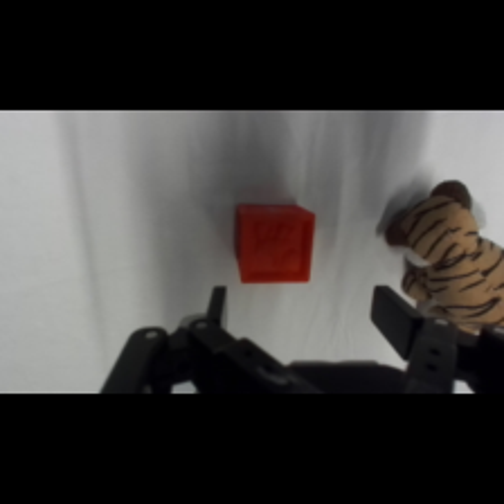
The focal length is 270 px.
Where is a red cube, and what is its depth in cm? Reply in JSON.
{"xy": [273, 244], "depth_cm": 19.8}
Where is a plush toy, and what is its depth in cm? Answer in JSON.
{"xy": [462, 275], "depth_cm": 21.3}
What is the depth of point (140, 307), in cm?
26.4
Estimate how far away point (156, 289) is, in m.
0.260
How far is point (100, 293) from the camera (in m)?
0.257
